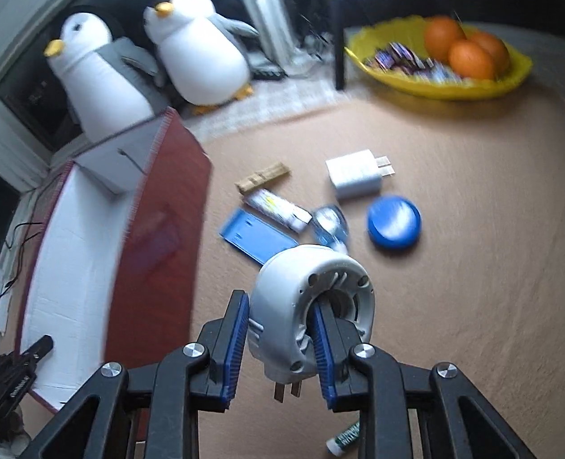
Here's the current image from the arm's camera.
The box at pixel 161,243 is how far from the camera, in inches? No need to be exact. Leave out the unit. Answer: 9
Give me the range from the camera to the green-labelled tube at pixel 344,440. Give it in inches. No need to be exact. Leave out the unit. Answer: 6
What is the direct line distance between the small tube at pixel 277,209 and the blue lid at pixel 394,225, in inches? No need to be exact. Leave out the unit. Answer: 4
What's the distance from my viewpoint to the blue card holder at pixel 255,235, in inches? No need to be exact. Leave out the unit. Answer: 11
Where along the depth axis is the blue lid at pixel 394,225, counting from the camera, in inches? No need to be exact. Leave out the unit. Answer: 9
